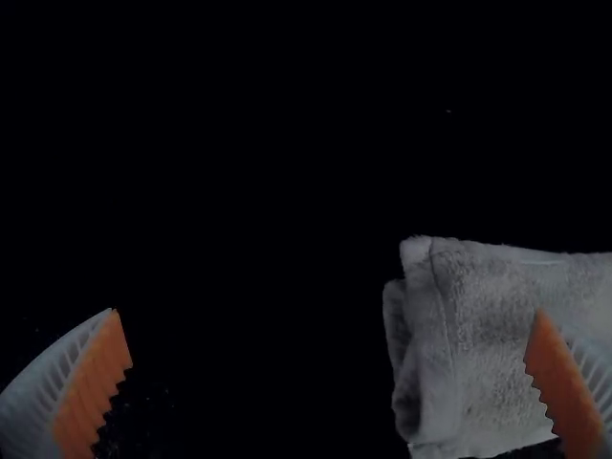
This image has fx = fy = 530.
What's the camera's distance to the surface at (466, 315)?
18.4cm
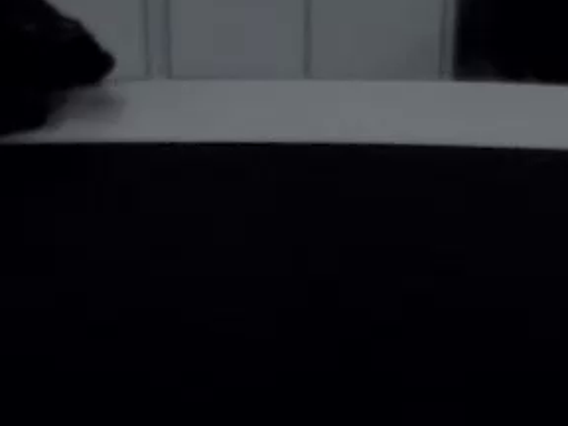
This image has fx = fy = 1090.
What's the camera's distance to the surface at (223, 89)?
113.1cm
